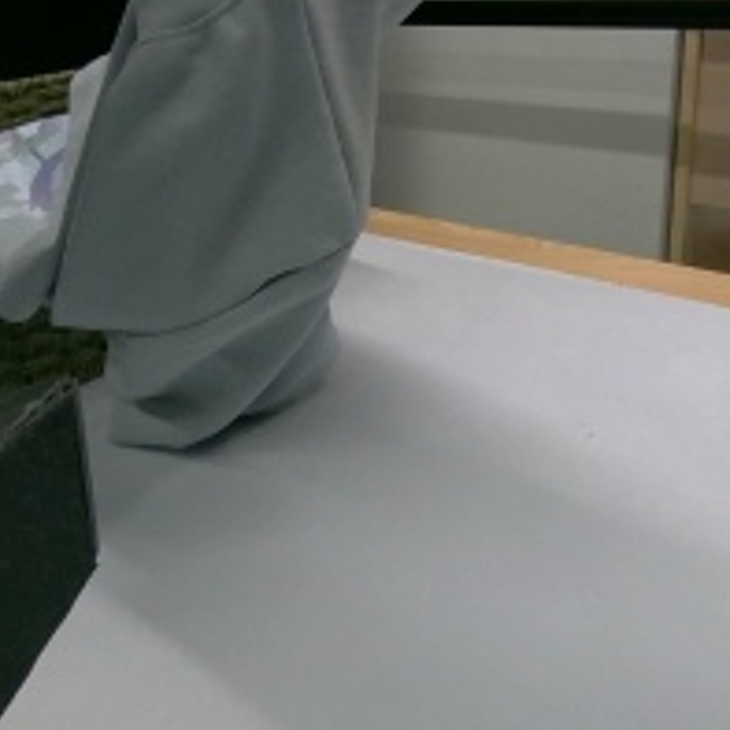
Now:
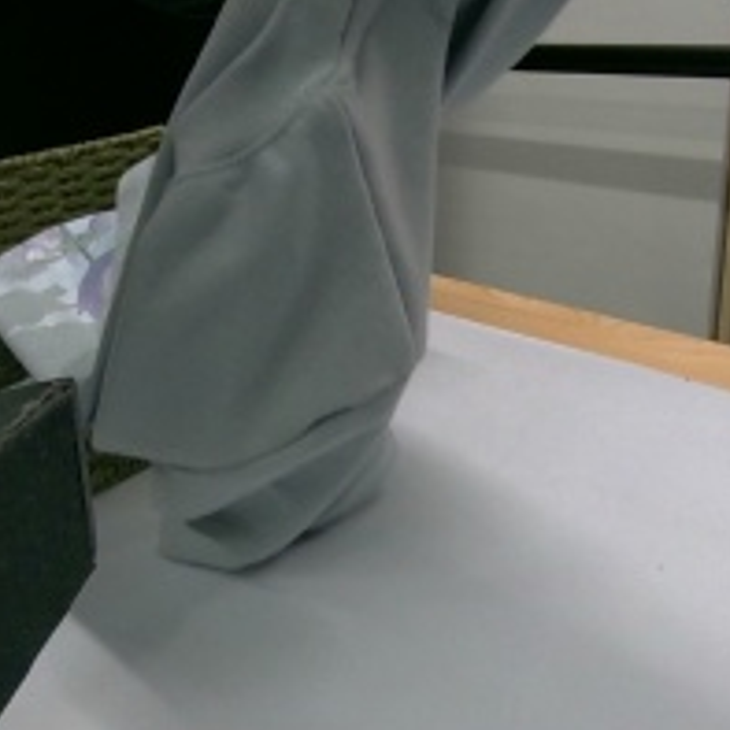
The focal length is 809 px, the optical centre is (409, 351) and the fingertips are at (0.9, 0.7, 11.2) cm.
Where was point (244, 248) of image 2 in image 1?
[203, 110]
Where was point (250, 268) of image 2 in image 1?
[208, 129]
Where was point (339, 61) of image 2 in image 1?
out of view
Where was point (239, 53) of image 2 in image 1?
out of view
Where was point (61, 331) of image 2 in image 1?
[14, 222]
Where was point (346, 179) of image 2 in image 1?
[297, 48]
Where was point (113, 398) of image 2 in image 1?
[74, 262]
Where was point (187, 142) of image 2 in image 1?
[149, 9]
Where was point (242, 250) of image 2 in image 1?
[201, 111]
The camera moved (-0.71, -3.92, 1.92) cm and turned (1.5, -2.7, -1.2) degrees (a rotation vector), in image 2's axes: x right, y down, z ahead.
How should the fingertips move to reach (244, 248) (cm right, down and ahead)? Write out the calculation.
In image 1: (203, 110)
Lens distortion: small
Without the rotation = (203, 110) rotated by (-1.5, 2.7, 1.2) degrees = (249, 132)
Disparity in y = 132 - 248 = -116 px
Pixels from centre = 132 - 351 = -219 px
Depth = (focal length × move down - pixels from centre × move ahead) / disparity = (809 × (-3.92) - (-219) × 1.92) / (-116) = (-3171.28 - (-420.48)) / (-116) = -2750.8 / (-116) = 23.7 cm
Right of the camera = (x - centre x) × depth / focal length = (244 - 409) × 23.7 / 809 = -4.8 cm
Down from the camera = (y - centre y) × depth / focal length = (248 - 351) × 23.7 / 809 = -3.0 cm
Offset = (right, down, depth) - fingertips = (-4.8, -3.0, 23.7) - (0.9, 0.7, 11.2) = (-5.7, -3.7, 12.5) cm
Between the fingers? no
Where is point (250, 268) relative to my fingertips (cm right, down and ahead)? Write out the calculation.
In image 1: (208, 129)
Lens distortion: small
Without the rotation = (208, 129) rotated by (-1.5, 2.7, 1.2) degrees = (254, 150)
Disparity in y = 150 - 268 = -118 px
Pixels from centre = 150 - 351 = -201 px
Depth = (focal length × move down - pixels from centre × move ahead) / disparity = (809 × (-3.92) - (-201) × 1.92) / (-118) = (-3171.28 - (-385.92)) / (-118) = -2785.36 / (-118) = 23.6 cm
Right of the camera = (x - centre x) × depth / focal length = (250 - 409) × 23.6 / 809 = -4.6 cm
Down from the camera = (y - centre y) × depth / focal length = (268 - 351) × 23.6 / 809 = -2.4 cm
Offset = (right, down, depth) - fingertips = (-4.6, -2.4, 23.6) - (0.9, 0.7, 11.2) = (-5.5, -3.1, 12.4) cm
Between the fingers? no
